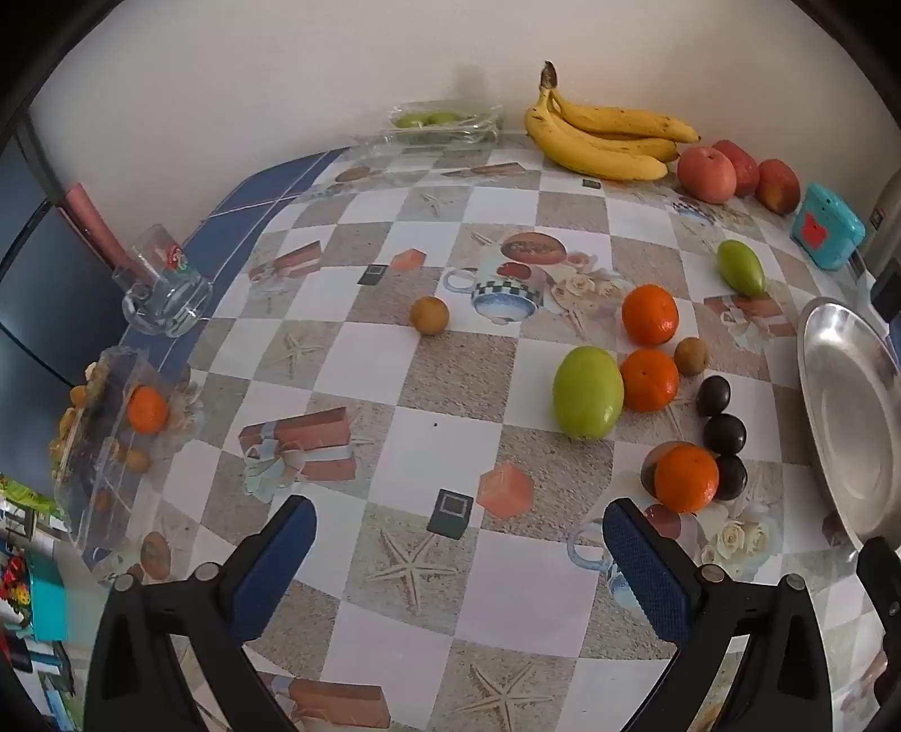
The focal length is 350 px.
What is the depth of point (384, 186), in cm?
34.5
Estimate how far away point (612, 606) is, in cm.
14.3
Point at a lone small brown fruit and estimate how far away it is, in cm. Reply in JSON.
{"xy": [429, 315], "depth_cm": 22.2}
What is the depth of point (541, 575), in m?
0.158
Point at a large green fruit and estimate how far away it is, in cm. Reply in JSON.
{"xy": [587, 392], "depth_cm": 16.6}
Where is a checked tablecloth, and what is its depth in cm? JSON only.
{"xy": [427, 236], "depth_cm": 28.9}
